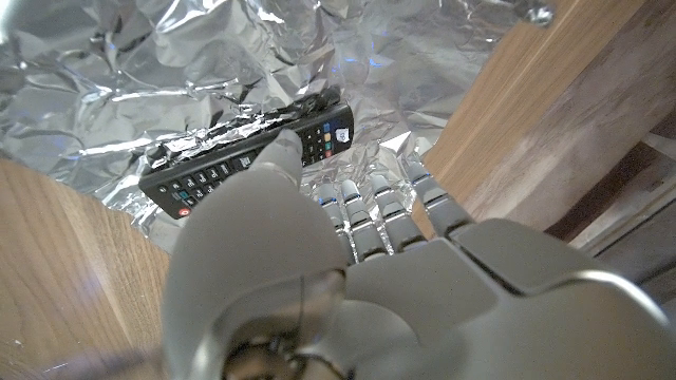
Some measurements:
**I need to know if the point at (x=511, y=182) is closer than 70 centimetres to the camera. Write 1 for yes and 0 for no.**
1

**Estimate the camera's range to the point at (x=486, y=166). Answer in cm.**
Its depth is about 46.7 centimetres.

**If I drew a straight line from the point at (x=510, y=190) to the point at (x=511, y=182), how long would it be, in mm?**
Looks like 16 millimetres.

